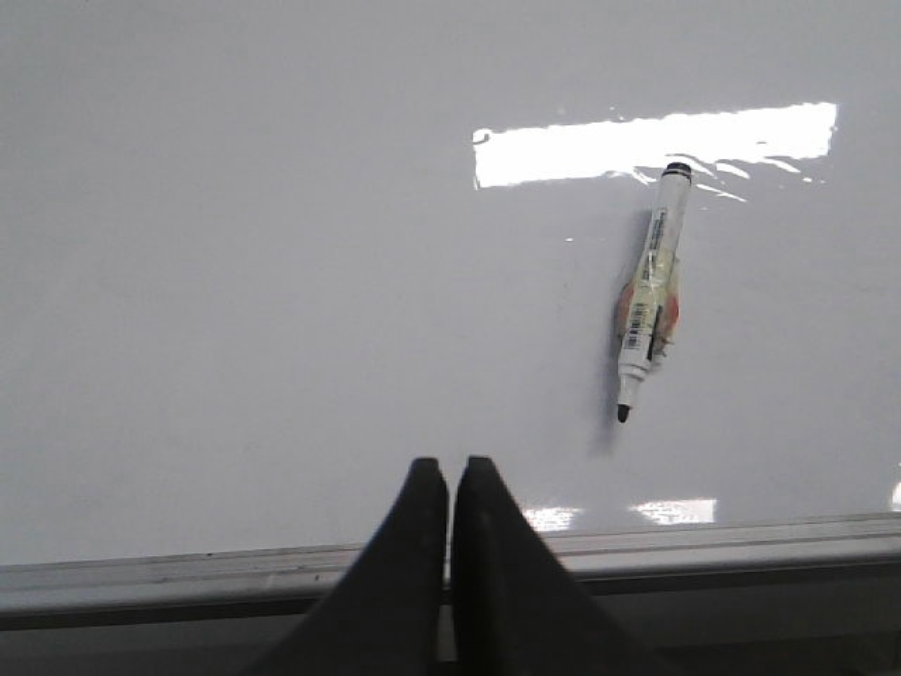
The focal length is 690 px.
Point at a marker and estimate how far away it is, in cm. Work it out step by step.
Location: (649, 303)
Edges: (625, 289), (676, 294)
Size in the image = √((676 - 625)² + (294 - 289)²) = 51 px
Real size ≈ 2.4 cm
Distance = focal length · real size / size in the image = 690 · 2.4 / 51 = 32.5 cm
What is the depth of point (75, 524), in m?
0.309
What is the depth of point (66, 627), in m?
0.299
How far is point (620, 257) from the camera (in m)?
0.365
